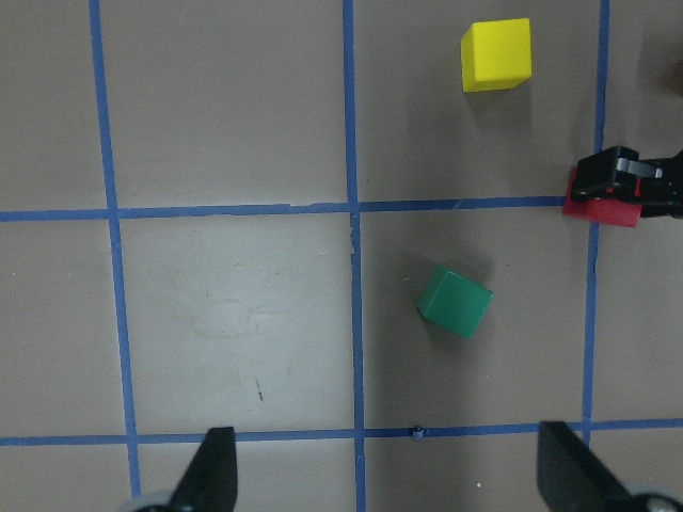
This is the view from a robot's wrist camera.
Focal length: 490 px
nearer jaws the yellow cube @ [494, 47] vs the green cube @ [454, 303] ... The green cube.
